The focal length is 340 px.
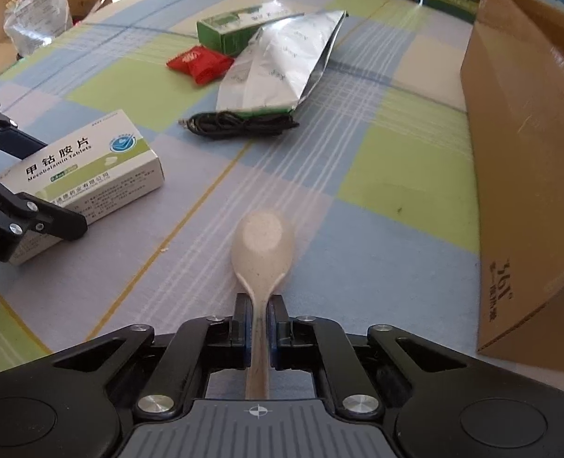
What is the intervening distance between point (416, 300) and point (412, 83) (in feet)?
0.795

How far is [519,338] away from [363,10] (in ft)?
1.600

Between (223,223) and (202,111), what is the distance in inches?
4.78

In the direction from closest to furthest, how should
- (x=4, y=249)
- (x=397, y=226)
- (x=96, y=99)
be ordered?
(x=4, y=249) < (x=397, y=226) < (x=96, y=99)

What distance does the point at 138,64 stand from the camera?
13.00 inches

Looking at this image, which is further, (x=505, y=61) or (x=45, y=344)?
(x=505, y=61)

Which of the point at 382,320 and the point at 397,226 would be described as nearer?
the point at 382,320

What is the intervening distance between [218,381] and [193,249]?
0.080 meters

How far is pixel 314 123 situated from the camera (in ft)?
0.898

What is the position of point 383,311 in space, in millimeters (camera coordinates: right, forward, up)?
(55, 181, -44)

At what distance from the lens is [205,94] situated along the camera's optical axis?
0.967ft

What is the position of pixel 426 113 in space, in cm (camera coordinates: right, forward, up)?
(13.5, 29.3, 10.5)

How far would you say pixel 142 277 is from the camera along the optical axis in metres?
0.185

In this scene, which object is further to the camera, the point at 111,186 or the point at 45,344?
the point at 111,186

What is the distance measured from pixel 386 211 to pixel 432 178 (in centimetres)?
5.5

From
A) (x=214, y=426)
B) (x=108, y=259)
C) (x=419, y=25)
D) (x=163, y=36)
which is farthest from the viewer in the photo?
(x=419, y=25)

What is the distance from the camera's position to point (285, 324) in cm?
10.3

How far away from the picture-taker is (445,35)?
41.9cm

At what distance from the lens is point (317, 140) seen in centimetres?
26.1

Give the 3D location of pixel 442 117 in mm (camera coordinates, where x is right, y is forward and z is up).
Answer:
(152, 292, 102)

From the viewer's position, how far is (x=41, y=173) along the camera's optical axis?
0.623 ft

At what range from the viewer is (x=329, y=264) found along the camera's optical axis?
198 mm

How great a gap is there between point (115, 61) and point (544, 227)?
42.1 centimetres
